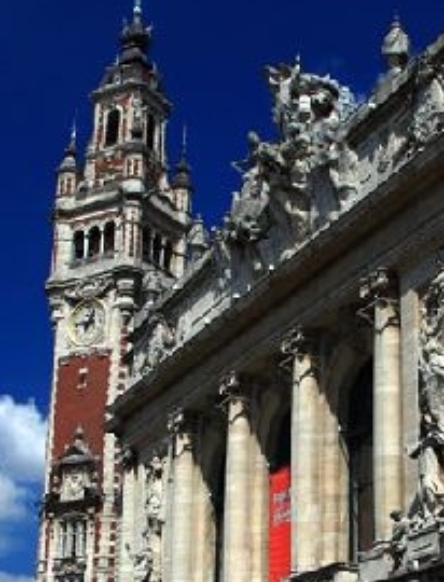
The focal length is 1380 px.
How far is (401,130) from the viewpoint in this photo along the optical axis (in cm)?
3962

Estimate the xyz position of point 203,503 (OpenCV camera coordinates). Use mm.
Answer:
(-691, 8059, 52506)

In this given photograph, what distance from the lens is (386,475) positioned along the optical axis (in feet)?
121

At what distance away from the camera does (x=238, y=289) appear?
49946 millimetres

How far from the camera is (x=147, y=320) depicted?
60.8 m

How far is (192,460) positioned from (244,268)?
8311 millimetres

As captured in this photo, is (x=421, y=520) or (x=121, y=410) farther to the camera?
(x=121, y=410)

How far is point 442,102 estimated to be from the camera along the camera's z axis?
3693 cm

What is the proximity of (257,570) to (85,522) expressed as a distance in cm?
3288

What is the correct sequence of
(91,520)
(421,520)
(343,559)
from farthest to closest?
(91,520)
(343,559)
(421,520)

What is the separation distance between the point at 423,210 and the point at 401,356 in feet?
13.3

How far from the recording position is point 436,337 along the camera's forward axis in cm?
3529

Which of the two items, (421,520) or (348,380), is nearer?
(421,520)

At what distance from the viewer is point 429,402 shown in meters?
34.4

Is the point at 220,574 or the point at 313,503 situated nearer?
the point at 313,503

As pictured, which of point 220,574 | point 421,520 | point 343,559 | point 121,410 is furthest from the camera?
point 121,410

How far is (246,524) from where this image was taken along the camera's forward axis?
1822 inches

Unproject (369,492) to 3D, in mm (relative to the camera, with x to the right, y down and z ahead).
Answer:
(4367, 5964, 40709)

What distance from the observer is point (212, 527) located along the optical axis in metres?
52.1

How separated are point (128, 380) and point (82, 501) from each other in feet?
51.1

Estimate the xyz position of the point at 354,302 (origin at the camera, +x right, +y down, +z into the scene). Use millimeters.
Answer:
(3924, 352, 40824)

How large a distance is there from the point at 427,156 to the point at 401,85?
3.66m

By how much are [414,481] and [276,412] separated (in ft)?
39.7
